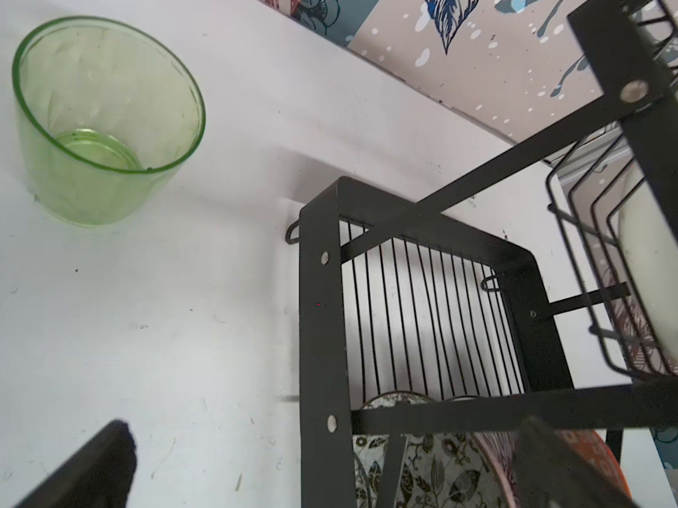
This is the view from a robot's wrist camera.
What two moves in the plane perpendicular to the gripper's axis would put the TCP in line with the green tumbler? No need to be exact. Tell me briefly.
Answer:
Correction is 13 centimetres left and 4 centimetres up.
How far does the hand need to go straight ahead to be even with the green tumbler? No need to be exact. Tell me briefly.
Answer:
About 18 centimetres, forward only.
